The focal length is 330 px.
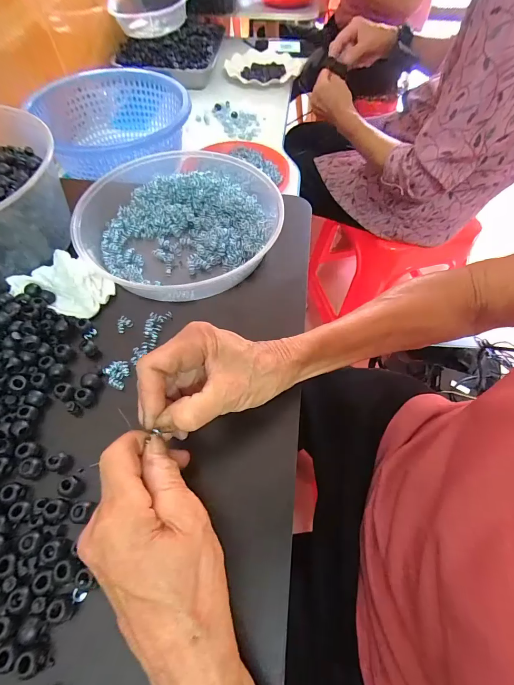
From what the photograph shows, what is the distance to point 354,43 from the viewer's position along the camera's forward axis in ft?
2.36

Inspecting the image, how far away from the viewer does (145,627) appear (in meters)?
0.16

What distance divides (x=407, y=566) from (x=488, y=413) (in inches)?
6.21

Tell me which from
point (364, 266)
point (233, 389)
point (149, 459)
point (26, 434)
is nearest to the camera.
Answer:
point (149, 459)

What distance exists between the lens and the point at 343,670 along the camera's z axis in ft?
1.09

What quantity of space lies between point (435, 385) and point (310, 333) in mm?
547

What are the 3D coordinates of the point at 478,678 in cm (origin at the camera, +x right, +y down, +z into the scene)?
(13.4, 20.3, 20.1)

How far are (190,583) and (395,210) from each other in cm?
76.1

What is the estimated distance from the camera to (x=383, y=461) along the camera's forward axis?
1.272 ft

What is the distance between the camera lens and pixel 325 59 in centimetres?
71.6

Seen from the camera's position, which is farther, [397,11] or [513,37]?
[397,11]

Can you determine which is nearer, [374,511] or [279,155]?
[374,511]

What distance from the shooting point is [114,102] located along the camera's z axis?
2.262 ft

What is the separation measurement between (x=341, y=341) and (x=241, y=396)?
10.6 centimetres

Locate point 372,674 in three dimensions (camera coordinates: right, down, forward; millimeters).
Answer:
(103, 296, 296)

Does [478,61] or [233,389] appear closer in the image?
[233,389]

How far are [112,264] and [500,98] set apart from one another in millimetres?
575

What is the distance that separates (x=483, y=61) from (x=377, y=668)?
0.72m

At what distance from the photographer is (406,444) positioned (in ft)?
1.26

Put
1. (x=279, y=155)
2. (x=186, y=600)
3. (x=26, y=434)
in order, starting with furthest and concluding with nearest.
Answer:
(x=279, y=155) > (x=26, y=434) > (x=186, y=600)

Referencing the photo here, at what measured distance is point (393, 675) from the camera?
0.928 ft

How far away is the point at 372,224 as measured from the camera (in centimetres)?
77.5

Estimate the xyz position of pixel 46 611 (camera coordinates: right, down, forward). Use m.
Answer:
(-0.134, 0.172, 0.212)
